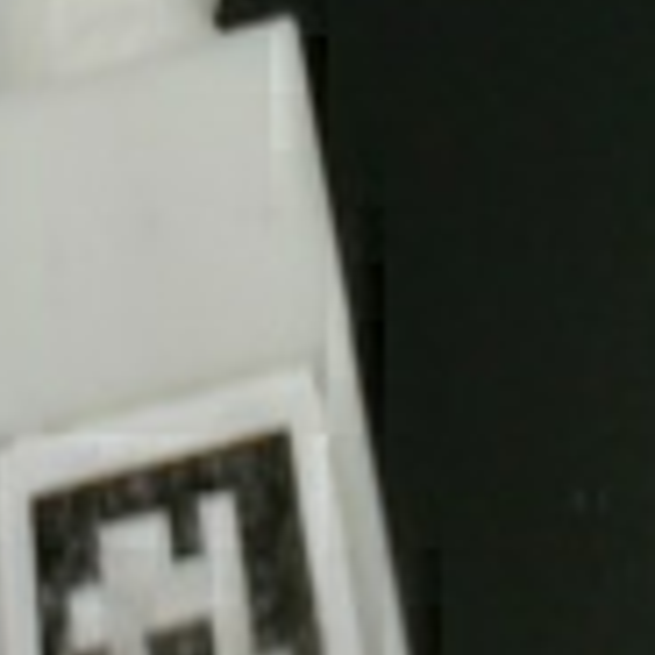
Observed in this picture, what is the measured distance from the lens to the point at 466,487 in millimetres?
118

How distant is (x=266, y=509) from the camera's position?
0.081 meters

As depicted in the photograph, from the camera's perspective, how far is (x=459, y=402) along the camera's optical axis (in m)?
0.122

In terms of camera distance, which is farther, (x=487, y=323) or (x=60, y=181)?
(x=487, y=323)

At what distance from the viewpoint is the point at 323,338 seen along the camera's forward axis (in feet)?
0.282

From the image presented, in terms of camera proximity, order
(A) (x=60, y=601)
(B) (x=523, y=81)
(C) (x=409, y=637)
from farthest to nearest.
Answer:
(B) (x=523, y=81) → (C) (x=409, y=637) → (A) (x=60, y=601)

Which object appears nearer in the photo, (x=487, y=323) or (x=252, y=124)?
(x=252, y=124)

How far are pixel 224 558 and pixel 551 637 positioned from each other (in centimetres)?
4.6

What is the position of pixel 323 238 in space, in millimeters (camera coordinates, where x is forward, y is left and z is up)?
(89, 0, 4)

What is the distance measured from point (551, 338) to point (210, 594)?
57mm

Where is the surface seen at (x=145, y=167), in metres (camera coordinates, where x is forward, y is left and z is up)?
(0.089, 0.014, 0.007)

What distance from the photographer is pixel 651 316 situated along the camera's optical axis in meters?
0.128

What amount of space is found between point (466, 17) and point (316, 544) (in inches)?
2.62

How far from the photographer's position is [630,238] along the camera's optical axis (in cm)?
13.0

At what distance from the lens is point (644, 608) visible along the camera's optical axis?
0.117 meters

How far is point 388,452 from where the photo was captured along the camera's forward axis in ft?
0.389

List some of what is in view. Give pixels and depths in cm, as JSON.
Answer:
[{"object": "leg", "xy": [160, 466], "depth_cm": 8.1}]
